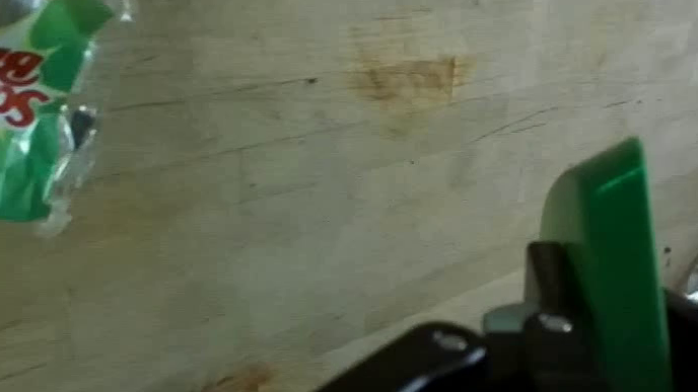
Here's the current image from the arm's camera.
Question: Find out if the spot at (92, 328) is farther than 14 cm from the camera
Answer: Yes.

